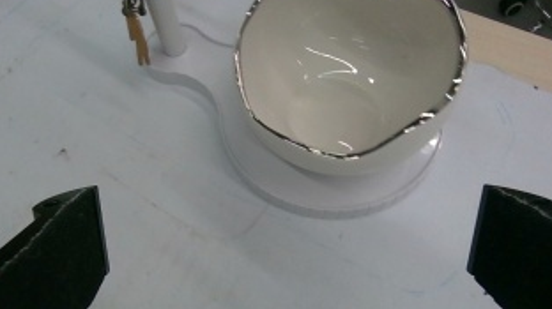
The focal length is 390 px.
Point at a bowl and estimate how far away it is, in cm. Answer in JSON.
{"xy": [351, 48], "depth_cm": 27.2}
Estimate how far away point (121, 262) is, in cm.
26.7
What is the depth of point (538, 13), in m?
1.075
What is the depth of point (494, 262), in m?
0.086
